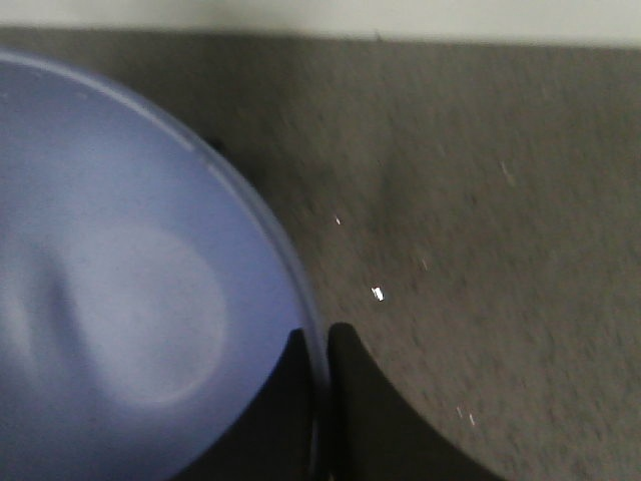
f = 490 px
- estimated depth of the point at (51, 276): 151 millimetres
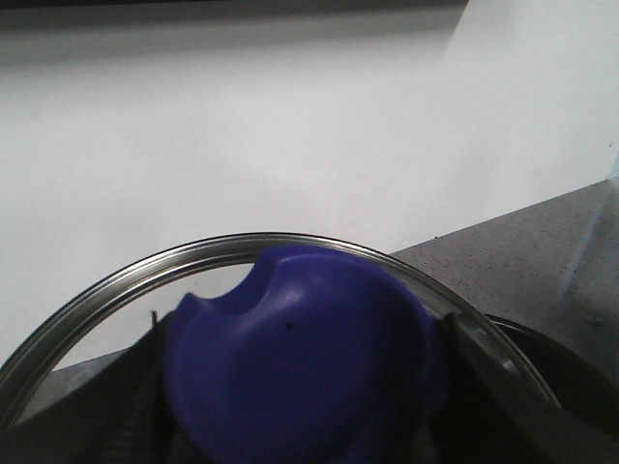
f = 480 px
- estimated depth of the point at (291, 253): 110 millimetres
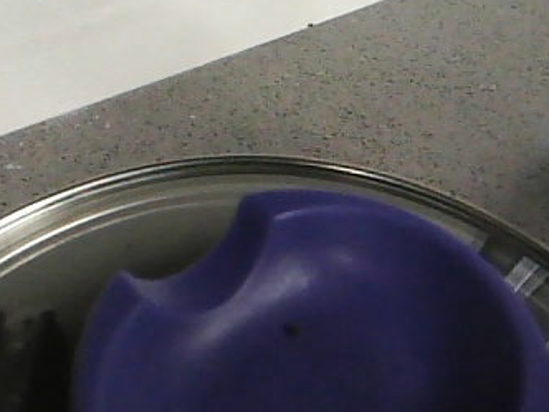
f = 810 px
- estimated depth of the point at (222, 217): 188 millimetres
